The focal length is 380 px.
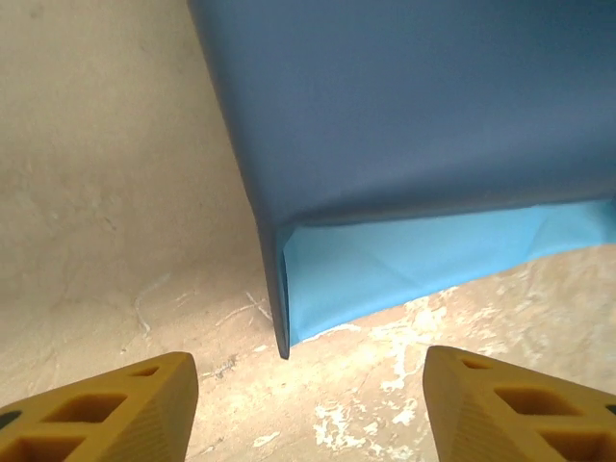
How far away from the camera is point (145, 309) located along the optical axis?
6.31 inches

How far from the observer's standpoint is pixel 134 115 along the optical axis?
157 millimetres

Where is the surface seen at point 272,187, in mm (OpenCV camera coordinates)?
(-8, -10, 95)

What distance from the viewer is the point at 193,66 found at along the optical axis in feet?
0.526

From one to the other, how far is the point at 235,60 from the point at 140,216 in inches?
3.60

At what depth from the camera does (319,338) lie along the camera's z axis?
17.2 cm

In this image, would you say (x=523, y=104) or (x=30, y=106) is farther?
(x=30, y=106)

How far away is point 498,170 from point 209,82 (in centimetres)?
12.1

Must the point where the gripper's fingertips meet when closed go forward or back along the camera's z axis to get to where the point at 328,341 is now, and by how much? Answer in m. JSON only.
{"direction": "forward", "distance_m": 0.079}

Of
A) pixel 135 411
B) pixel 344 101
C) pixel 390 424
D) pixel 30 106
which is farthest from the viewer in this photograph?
pixel 390 424

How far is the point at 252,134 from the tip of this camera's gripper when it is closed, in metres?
0.060

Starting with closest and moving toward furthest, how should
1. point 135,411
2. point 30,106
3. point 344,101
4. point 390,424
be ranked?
1. point 135,411
2. point 344,101
3. point 30,106
4. point 390,424

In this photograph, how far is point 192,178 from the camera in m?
0.162

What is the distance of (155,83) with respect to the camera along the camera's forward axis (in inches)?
6.23

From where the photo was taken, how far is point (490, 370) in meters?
0.077

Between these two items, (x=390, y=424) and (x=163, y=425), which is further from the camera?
(x=390, y=424)

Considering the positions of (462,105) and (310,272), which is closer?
(462,105)

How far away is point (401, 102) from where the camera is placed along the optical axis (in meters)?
0.096

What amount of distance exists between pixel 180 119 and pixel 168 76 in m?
0.019

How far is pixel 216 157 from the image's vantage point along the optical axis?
0.534ft

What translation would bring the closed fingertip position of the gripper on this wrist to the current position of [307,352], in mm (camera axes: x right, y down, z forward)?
(1, 22, 77)

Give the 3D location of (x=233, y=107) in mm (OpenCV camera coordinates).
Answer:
(-18, -32, 98)

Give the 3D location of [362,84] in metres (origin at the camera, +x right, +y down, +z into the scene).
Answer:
(0.015, -0.036, 0.094)

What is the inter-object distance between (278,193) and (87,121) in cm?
10.9

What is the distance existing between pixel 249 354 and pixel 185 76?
125 mm

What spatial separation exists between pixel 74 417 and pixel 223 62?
8.6 cm

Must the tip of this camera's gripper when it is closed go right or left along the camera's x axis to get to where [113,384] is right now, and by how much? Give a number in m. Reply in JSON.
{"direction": "left", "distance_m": 0.039}
